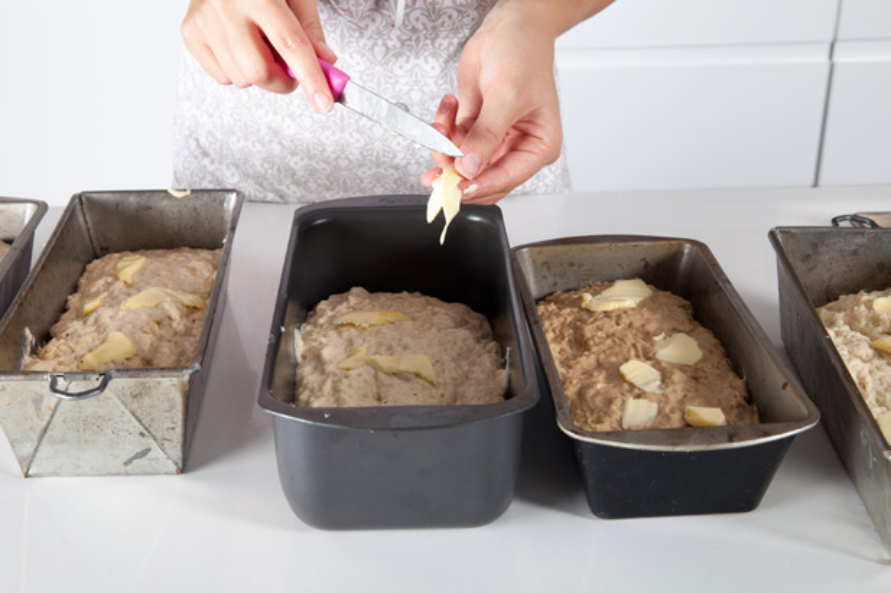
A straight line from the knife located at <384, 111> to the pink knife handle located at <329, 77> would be five centimetres long.
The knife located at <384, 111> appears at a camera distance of eighty-four centimetres.
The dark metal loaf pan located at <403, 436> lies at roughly seventy-seven centimetres from the camera.
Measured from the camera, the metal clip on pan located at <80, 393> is eighty centimetres away.
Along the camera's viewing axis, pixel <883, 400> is eighty-six centimetres out.
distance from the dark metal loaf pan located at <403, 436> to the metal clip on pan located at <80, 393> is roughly nineteen centimetres
